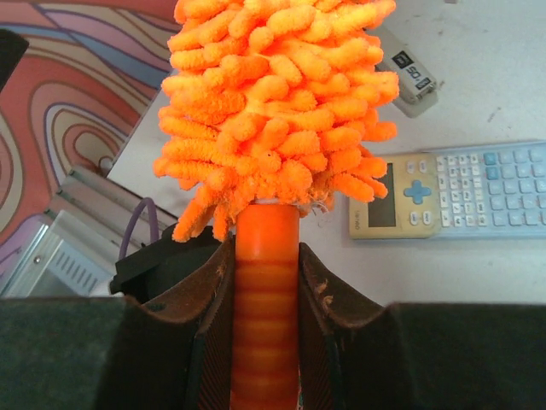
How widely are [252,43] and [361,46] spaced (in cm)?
3.6

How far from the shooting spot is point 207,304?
0.257 ft

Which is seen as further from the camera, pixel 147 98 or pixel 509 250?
pixel 147 98

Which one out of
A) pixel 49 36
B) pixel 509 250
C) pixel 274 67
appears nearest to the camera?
pixel 274 67

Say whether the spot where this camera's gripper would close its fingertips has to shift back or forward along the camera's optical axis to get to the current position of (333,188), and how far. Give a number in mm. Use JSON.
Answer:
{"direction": "back", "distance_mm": 25}

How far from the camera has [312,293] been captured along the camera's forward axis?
0.292 feet

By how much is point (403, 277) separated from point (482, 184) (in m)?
0.100

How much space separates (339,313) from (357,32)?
0.096 m

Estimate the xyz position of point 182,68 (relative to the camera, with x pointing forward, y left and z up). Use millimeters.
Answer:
(120, 32, 50)

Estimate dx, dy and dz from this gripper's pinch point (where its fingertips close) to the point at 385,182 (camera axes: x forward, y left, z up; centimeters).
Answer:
(15.1, -10.2, 4.1)

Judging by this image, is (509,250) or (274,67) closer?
(274,67)

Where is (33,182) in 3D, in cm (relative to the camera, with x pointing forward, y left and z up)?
(41.9, 29.9, 3.3)

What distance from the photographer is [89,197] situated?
430mm

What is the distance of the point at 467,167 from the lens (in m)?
0.282

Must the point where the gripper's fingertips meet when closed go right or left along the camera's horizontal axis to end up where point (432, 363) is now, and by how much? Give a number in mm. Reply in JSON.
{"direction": "right", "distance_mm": 16}

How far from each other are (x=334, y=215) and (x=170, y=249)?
0.562 feet

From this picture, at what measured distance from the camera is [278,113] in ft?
0.365

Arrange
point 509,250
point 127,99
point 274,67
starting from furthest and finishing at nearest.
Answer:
point 127,99 > point 509,250 > point 274,67

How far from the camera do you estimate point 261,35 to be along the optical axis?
0.110 metres

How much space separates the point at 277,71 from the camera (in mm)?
111

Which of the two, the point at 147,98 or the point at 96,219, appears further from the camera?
the point at 147,98

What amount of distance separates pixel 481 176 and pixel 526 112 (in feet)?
0.265

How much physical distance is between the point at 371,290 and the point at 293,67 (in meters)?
0.228

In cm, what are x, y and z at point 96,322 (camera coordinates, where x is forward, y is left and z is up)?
(3.3, 1.7, -1.1)

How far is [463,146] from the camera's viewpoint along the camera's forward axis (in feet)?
0.995

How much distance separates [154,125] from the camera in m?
0.432

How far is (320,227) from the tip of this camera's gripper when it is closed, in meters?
0.179
